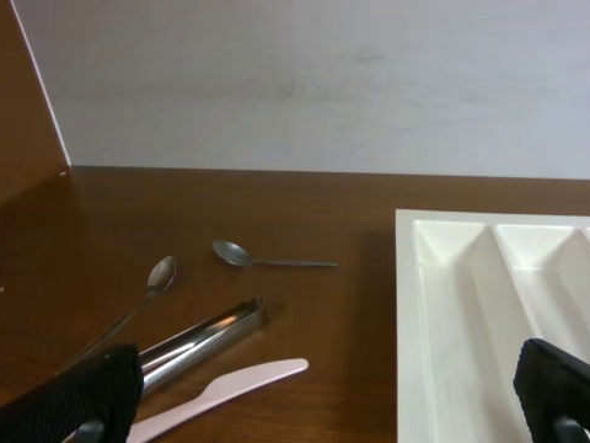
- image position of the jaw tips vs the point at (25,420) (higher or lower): Higher.
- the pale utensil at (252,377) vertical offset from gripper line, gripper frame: Down 16.1 centimetres.
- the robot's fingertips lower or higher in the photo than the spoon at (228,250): Lower.
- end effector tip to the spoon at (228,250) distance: 34.5 centimetres.
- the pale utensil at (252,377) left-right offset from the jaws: Left 5.9 centimetres.
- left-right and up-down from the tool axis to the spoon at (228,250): Left 11.0 centimetres and down 14.0 centimetres.
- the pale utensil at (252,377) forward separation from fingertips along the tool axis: 14.4 centimetres.
